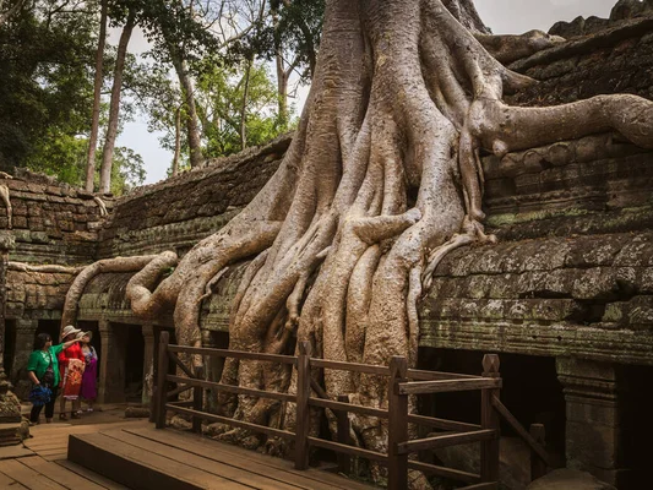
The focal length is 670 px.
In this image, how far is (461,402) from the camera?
248 inches

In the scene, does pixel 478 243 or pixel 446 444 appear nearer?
pixel 446 444

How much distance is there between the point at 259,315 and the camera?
19.9 feet

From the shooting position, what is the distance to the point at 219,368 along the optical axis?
729 cm

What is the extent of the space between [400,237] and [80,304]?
22.4ft

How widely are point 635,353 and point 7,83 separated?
61.0 ft

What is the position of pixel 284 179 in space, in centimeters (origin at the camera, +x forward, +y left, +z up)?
(779, 49, 77)

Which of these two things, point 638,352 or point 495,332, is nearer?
point 638,352

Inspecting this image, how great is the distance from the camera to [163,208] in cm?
1166

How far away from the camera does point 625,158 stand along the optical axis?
5116 mm

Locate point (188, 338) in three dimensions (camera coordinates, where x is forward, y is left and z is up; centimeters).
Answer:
(721, 150, -101)

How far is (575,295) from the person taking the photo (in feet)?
13.5

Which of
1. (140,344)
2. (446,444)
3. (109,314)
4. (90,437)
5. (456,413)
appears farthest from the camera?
(140,344)

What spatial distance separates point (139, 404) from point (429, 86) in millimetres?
5716

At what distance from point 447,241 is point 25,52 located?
1724 centimetres

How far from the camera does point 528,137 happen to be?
5692 millimetres

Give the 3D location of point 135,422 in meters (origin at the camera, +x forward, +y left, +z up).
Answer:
(7.45, 2.14, -1.98)

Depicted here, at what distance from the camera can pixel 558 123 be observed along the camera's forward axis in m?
5.48

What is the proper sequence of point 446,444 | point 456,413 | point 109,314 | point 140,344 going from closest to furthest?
point 446,444 < point 456,413 < point 109,314 < point 140,344

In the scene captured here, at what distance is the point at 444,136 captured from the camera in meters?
6.06

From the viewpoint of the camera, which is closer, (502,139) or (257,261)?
(502,139)

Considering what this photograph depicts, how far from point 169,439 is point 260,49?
1229 centimetres

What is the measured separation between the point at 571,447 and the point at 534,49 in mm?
4614
